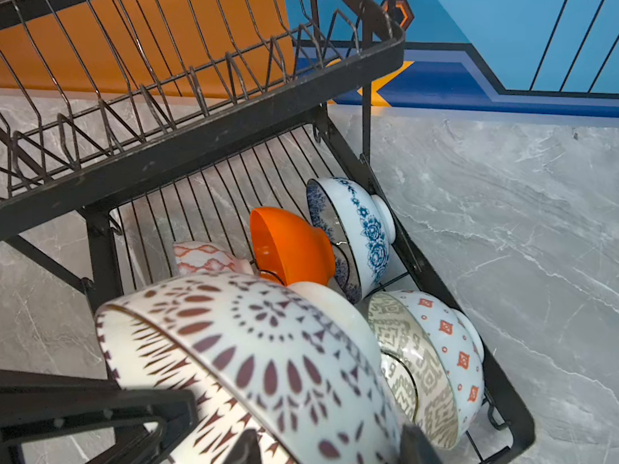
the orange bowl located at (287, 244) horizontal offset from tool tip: left: 31 millimetres
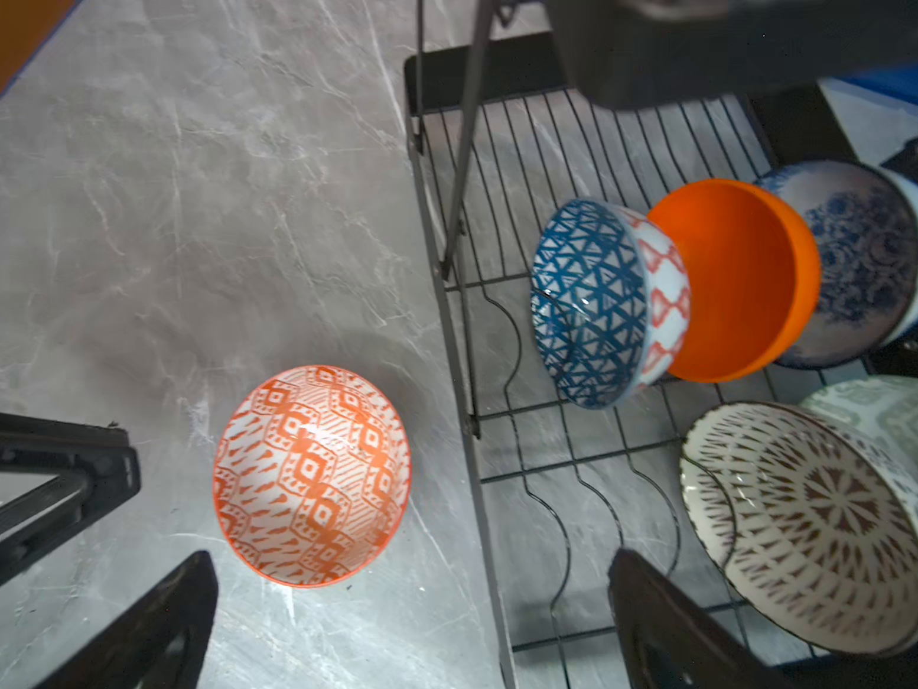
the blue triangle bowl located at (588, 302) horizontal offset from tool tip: right: 130 millimetres
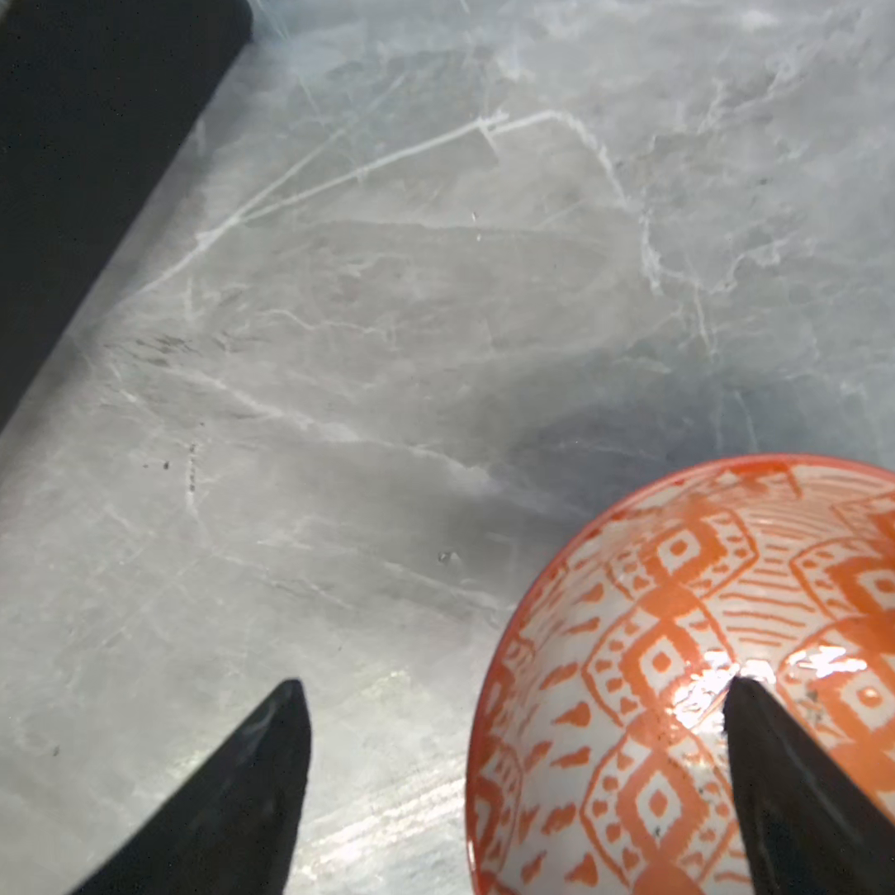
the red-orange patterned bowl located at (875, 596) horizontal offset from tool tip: right: 85 millimetres
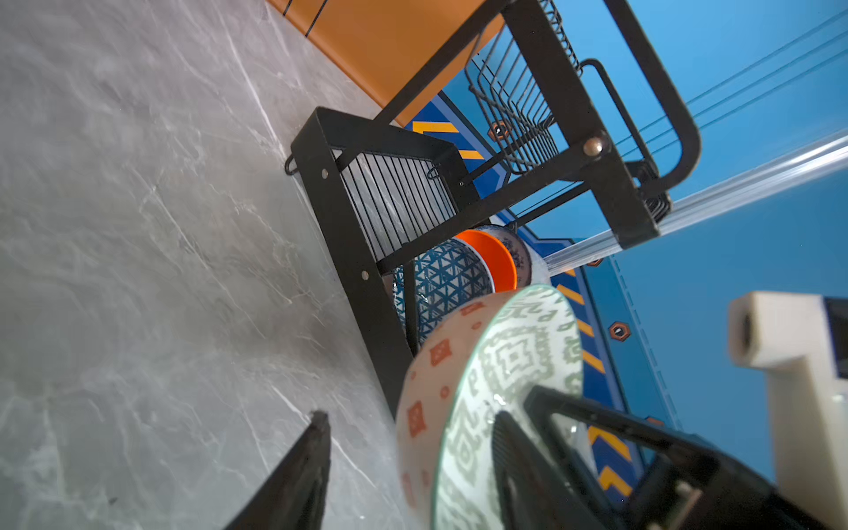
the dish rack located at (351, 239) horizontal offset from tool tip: left: 52 millimetres
